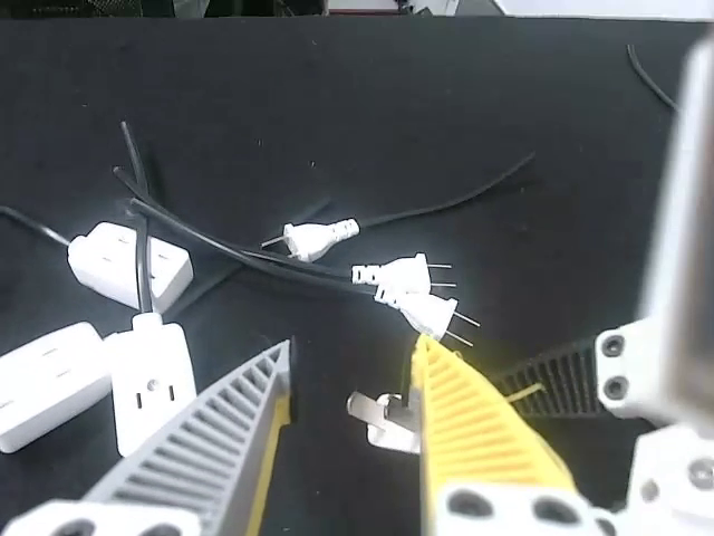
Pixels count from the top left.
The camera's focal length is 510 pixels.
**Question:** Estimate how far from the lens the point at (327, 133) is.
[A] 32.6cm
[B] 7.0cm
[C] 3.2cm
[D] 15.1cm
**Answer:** A

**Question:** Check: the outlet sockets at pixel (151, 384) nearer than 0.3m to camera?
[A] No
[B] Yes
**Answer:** B

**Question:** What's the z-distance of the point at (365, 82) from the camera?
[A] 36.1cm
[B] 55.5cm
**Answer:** A

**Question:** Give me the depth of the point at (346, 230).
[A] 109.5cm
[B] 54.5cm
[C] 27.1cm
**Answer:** C

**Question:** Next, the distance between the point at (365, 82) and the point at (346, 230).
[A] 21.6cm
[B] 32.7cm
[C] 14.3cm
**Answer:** C

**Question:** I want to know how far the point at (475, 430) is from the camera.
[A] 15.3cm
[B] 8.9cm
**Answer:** B

